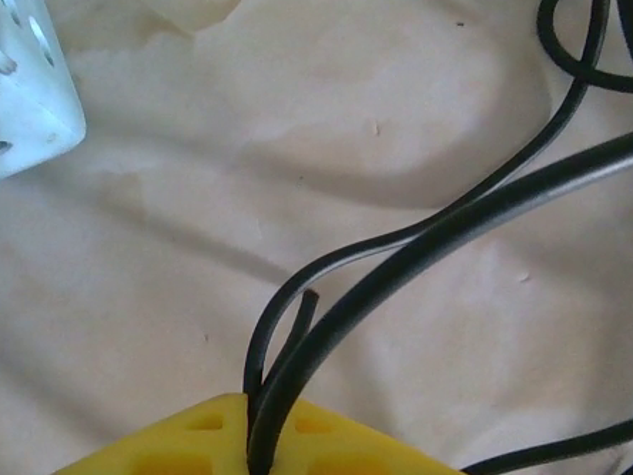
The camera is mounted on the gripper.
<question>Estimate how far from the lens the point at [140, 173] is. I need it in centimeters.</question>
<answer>11.9 centimeters from the camera.</answer>
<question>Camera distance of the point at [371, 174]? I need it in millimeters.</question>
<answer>Approximately 122 millimeters.</answer>
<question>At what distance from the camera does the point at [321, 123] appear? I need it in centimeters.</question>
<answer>Roughly 12.3 centimeters.</answer>
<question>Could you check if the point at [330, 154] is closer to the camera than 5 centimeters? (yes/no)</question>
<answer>no</answer>
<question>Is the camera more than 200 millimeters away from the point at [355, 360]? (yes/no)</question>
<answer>no</answer>
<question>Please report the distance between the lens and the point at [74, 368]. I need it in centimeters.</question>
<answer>Estimated at 11.4 centimeters.</answer>
